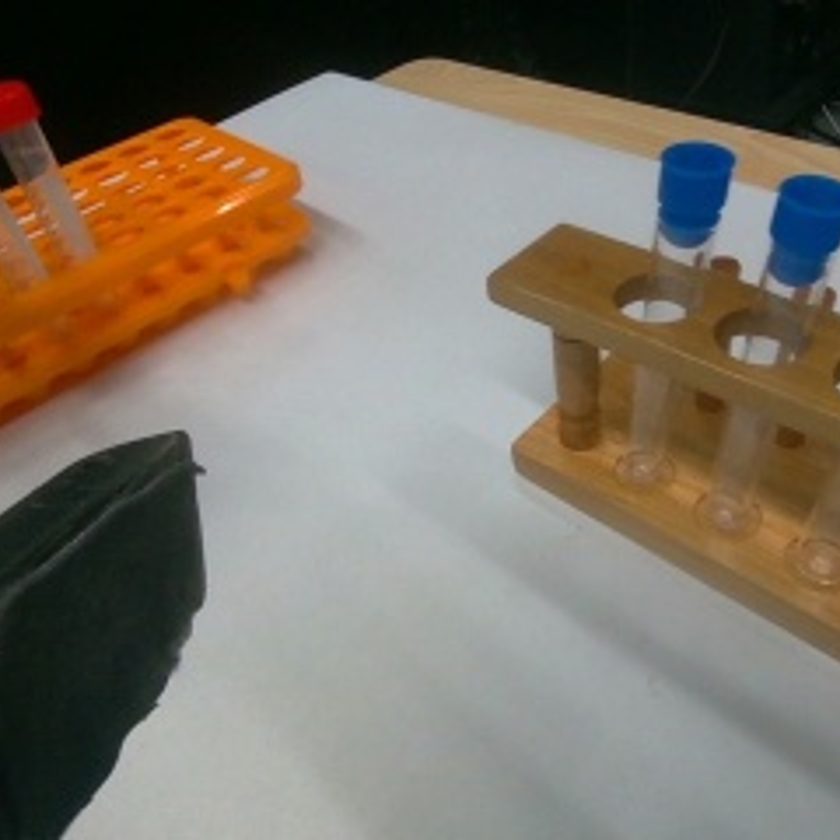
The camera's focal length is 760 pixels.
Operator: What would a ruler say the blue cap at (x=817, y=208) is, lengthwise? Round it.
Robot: 1 inch.
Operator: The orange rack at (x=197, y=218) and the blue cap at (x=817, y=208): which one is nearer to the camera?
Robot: The blue cap.
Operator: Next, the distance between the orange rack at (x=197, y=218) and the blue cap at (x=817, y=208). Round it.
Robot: 11 inches.
